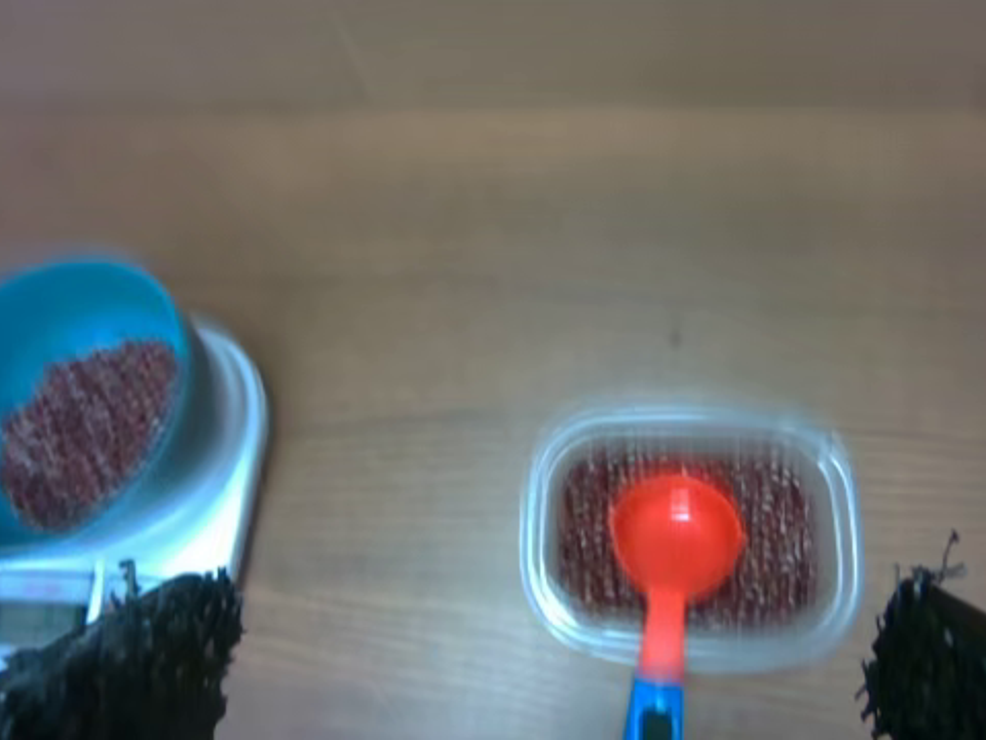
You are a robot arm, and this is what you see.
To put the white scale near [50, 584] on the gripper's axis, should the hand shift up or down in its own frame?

down

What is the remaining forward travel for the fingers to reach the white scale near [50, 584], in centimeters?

roughly 22.8 centimeters

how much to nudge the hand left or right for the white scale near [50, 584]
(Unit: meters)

left by 0.306 meters

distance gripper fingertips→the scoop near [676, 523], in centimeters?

roughly 26.5 centimeters

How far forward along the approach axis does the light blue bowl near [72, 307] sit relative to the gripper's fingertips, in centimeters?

roughly 30.4 centimeters

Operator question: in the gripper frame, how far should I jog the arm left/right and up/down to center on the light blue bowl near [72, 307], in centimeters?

left by 29.9 centimeters, down by 6.2 centimeters

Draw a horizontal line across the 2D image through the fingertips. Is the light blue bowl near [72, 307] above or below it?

above

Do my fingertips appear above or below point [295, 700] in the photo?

above

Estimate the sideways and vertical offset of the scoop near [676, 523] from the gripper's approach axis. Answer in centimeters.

right by 5.8 centimeters, down by 14.8 centimeters

